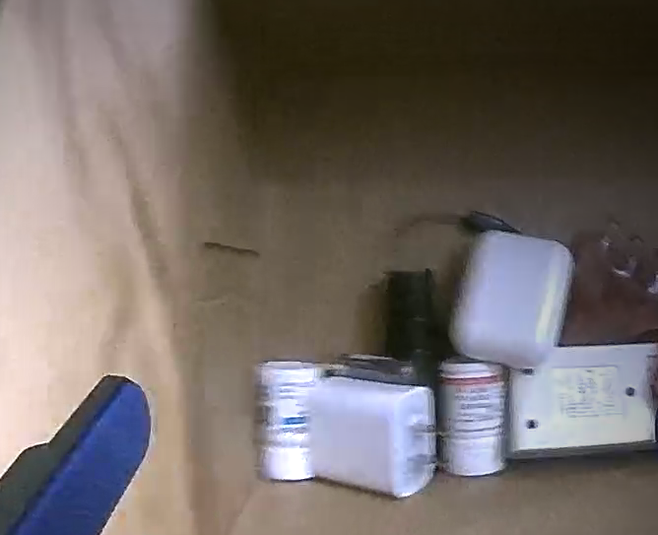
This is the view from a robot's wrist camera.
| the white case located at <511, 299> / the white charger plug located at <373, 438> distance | 0.076 metres |
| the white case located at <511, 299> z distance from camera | 0.232 metres |
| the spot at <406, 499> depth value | 0.219 metres |
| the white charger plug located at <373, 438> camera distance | 0.224 metres |
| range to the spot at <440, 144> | 0.261 metres |
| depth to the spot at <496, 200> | 0.259 metres |
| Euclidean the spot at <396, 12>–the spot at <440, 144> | 0.077 metres |
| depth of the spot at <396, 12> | 0.197 metres |
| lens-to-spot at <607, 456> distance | 0.235 metres |
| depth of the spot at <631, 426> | 0.222 metres |
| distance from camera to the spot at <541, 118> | 0.257 metres |
